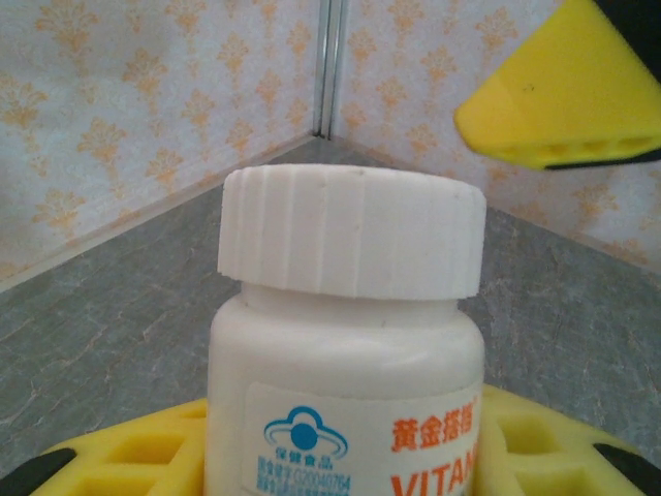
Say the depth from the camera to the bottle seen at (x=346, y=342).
0.056 m
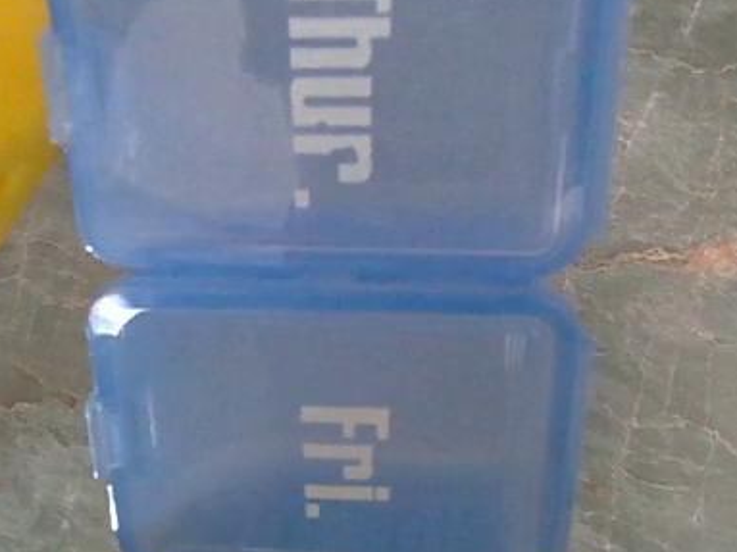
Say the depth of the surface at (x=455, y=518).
0.063 m
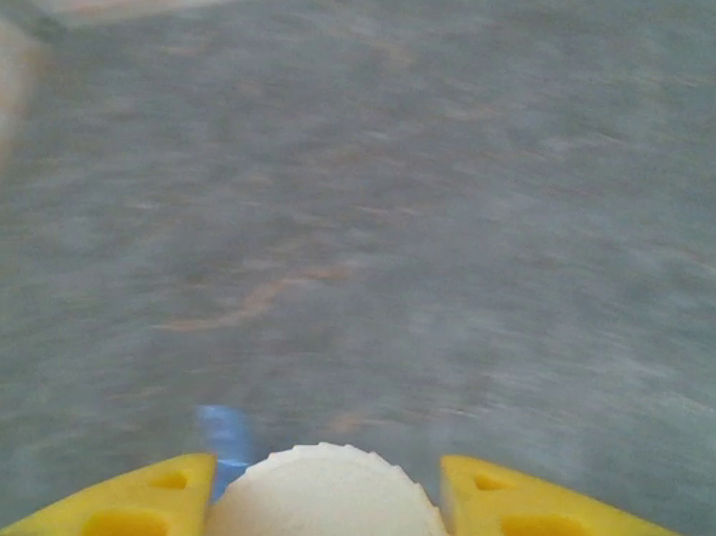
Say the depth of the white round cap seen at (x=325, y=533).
0.073 m
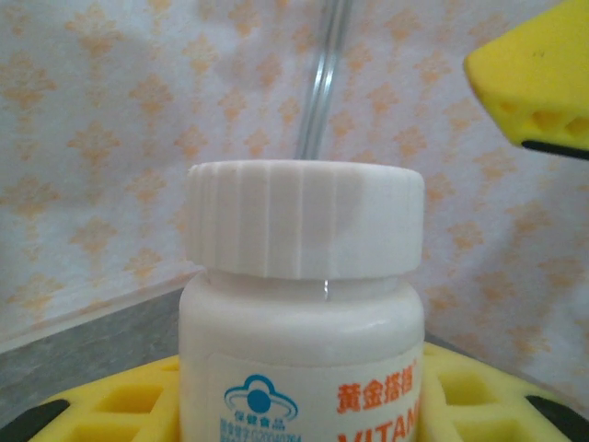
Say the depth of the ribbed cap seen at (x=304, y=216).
0.051 m
